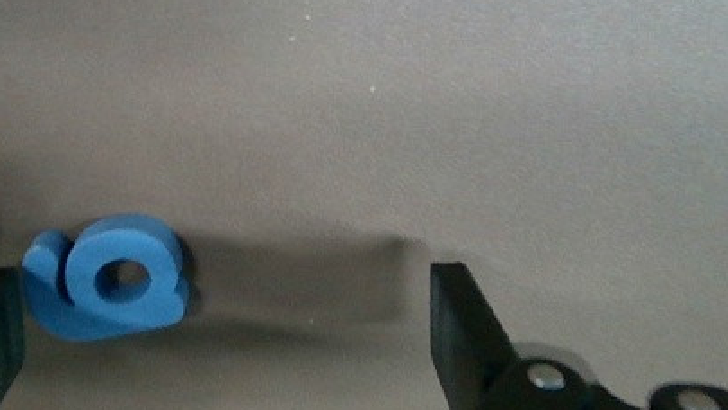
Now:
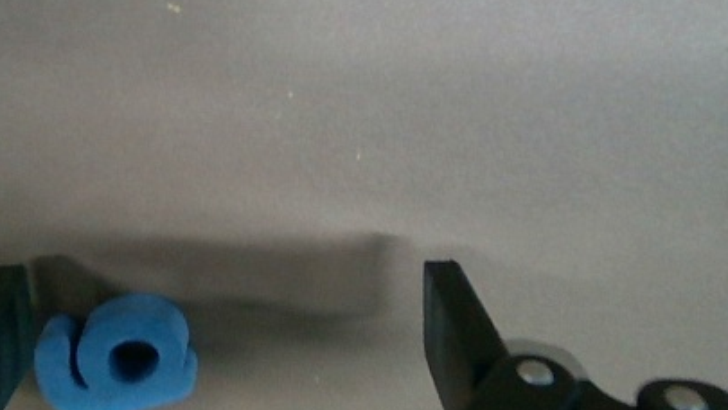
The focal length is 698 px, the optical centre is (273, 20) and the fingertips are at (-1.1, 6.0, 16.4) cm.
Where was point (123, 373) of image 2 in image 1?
[111, 293]
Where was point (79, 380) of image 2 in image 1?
[66, 296]
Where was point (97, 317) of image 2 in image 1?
[88, 234]
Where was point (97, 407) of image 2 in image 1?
[83, 326]
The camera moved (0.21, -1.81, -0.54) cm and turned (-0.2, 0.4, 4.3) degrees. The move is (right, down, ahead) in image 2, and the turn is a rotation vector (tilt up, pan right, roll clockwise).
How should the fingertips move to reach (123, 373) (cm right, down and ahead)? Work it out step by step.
Match in image 1: (111, 293)
Lens distortion: small
Without the rotation = (111, 293) rotated by (0.2, -0.4, -4.3) degrees = (127, 302)
Parallax in y = 302 - 373 = -71 px
Pixels from centre = 302 - 20 = 282 px
Depth = (focal length * move down - pixels from centre * move ahead) / parallax = (698 * (-1.81) - 282 * (-0.54)) / (-71) = (-1263.38 - (-152.28)) / (-71) = -1111.1 / (-71) = 15.6 cm
Right of the camera = (x - centre x) * depth / focal length = (123 - 273) * 15.6 / 698 = -3.4 cm
Down from the camera = (y - centre y) * depth / focal length = (373 - 20) * 15.6 / 698 = 7.9 cm
Offset = (right, down, depth) - fingertips = (-3.4, 7.9, 15.6) - (-1.1, 6.0, 16.4) = (-2.3, 1.9, -0.8) cm
Between the fingers? no
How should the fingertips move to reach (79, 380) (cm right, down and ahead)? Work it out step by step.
Match in image 1: (66, 296)
Lens distortion: small
Without the rotation = (66, 296) rotated by (0.2, -0.4, -4.3) degrees = (82, 309)
Parallax in y = 309 - 380 = -71 px
Pixels from centre = 309 - 20 = 289 px
Depth = (focal length * move down - pixels from centre * move ahead) / parallax = (698 * (-1.81) - 289 * (-0.54)) / (-71) = (-1263.38 - (-156.06)) / (-71) = -1107.32 / (-71) = 15.6 cm
Right of the camera = (x - centre x) * depth / focal length = (79 - 273) * 15.6 / 698 = -4.3 cm
Down from the camera = (y - centre y) * depth / focal length = (380 - 20) * 15.6 / 698 = 8.0 cm
Offset = (right, down, depth) - fingertips = (-4.3, 8.0, 15.6) - (-1.1, 6.0, 16.4) = (-3.2, 2.0, -0.8) cm
Between the fingers? no
